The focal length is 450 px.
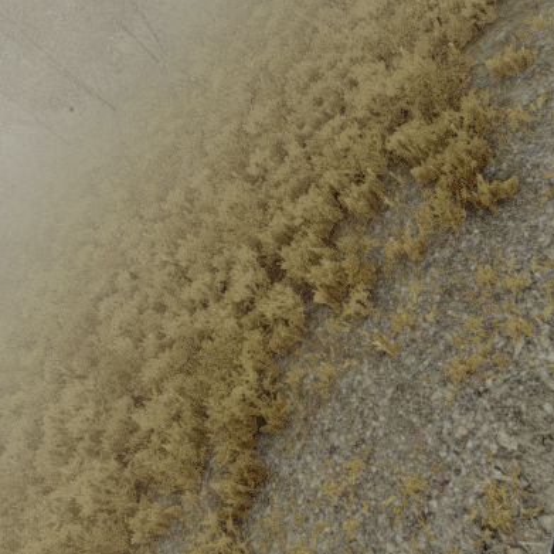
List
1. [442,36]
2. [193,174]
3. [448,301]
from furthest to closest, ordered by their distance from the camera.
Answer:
[193,174], [442,36], [448,301]

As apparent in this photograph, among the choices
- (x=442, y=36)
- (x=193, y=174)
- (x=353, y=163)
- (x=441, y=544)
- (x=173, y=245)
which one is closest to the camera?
(x=441, y=544)

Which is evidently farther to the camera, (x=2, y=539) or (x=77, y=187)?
(x=77, y=187)

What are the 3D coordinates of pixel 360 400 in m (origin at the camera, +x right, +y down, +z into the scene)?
(0.79, 1.13, 4.31)

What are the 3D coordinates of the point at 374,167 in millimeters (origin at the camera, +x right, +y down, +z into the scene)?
(1261, -1426, 5707)

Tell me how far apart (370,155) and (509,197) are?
1978mm

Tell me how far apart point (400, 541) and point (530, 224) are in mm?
2850

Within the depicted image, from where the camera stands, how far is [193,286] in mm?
6775

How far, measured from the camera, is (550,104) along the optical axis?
4502 mm

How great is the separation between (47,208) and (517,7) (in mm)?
15999

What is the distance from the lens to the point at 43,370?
9.78 meters

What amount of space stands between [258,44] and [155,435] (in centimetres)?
892

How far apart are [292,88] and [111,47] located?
12.1 metres

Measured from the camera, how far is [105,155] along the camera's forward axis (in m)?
15.8

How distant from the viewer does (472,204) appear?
4.54 m

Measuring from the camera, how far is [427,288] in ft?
14.5

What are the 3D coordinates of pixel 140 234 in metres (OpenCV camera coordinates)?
(-3.00, -0.99, 10.13)

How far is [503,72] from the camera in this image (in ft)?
16.9

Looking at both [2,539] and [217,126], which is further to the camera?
[217,126]

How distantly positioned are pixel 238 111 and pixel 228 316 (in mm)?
5106

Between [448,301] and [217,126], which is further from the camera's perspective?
[217,126]

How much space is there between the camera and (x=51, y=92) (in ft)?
54.5

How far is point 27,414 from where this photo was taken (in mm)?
8295
